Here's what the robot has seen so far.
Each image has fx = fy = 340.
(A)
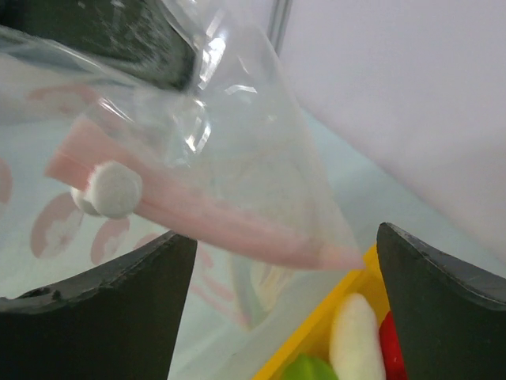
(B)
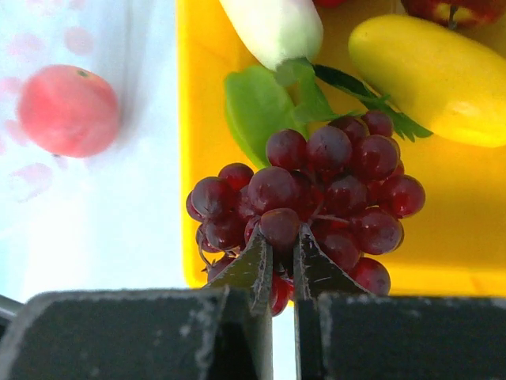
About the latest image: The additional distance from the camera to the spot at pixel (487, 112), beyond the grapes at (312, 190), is 2.9 centimeters.
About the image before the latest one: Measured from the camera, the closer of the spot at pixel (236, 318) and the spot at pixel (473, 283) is the spot at pixel (473, 283).
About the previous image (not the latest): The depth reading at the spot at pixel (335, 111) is 78.8 centimeters.
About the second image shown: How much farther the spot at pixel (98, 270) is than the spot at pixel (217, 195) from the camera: 22.9 centimeters.
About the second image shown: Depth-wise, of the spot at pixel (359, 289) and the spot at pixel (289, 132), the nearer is the spot at pixel (359, 289).
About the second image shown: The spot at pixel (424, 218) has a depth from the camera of 23.3 centimeters.
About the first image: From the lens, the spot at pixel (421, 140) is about 63.7 centimeters away.
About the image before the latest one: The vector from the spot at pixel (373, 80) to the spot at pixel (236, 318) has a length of 54.1 centimeters.
